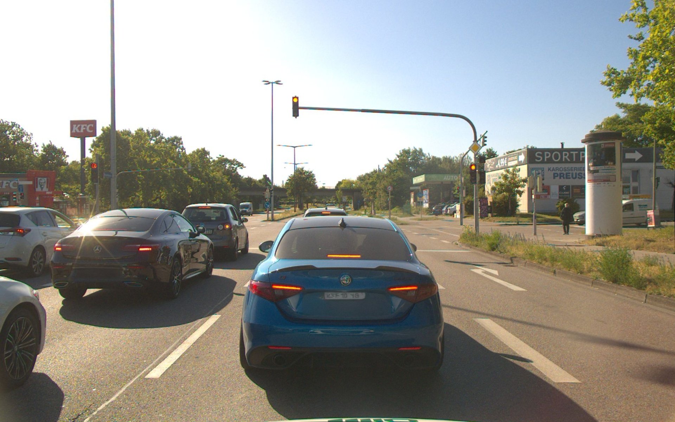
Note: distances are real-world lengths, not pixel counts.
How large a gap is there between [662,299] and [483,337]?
14.8 ft

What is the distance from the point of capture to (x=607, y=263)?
11464 mm

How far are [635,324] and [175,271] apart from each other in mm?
6856

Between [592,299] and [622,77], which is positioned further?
[622,77]

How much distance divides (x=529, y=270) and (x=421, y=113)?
11.6 meters

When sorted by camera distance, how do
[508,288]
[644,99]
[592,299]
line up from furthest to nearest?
[644,99]
[508,288]
[592,299]

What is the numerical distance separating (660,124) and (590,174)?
5483 mm

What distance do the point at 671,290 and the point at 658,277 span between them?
508mm

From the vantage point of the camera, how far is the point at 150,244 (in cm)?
876

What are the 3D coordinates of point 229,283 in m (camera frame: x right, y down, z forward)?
(-2.25, 1.44, 11.26)

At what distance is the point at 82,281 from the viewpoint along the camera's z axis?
8.40 meters

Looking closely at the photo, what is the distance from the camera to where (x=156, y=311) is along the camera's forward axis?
8291 millimetres

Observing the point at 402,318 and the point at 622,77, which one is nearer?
the point at 402,318

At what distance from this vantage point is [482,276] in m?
13.2

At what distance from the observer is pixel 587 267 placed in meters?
13.1

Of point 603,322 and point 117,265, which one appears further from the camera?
point 117,265

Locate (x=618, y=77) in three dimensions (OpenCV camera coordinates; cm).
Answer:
(1197, -538, 2466)

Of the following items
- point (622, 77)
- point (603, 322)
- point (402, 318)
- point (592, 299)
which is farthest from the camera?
point (622, 77)

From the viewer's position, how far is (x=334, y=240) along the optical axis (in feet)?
15.7

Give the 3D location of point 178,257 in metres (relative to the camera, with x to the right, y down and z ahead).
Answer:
(-2.83, 0.82, 9.76)

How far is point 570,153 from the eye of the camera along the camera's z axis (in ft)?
183

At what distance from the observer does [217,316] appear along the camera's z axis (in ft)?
26.0

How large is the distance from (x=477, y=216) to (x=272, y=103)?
2451 cm
